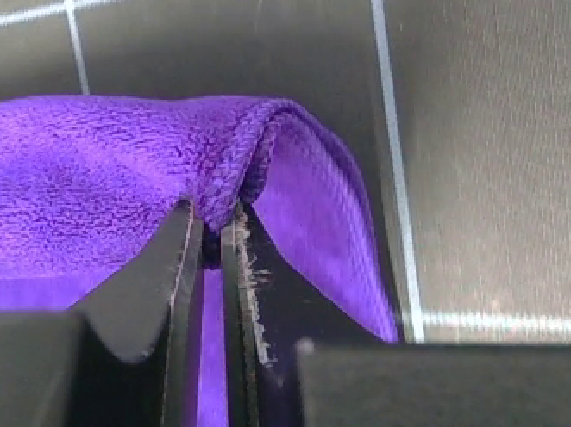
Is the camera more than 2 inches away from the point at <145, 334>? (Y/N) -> Y
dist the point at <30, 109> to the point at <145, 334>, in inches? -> 4.4 inches
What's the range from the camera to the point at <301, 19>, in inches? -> 7.5 inches
